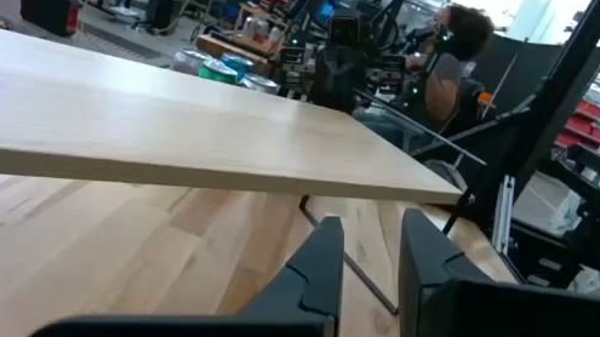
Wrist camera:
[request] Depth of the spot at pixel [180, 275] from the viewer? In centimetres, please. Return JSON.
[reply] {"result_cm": 34.9}
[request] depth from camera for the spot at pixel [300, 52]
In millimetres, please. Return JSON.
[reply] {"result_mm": 583}
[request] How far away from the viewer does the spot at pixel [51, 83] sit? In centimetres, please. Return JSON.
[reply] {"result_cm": 24.3}
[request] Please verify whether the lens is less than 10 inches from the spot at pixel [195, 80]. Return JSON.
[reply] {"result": false}
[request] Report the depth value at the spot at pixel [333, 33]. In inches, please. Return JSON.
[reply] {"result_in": 22.6}
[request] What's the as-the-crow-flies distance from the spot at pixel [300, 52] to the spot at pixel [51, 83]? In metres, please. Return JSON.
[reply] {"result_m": 0.391}
